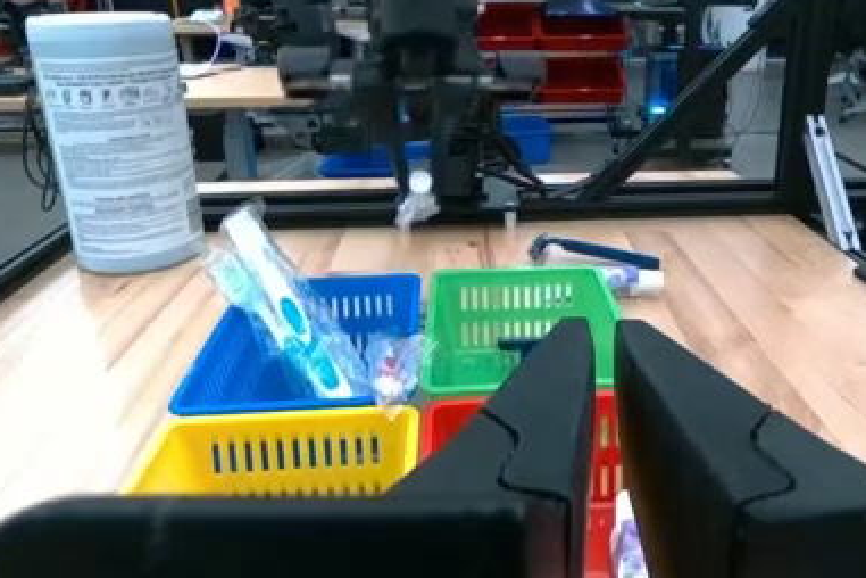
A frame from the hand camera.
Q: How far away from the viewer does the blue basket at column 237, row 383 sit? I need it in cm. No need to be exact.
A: about 39 centimeters
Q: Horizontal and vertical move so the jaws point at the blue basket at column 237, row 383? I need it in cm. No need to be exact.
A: 17 centimeters left, 15 centimeters down
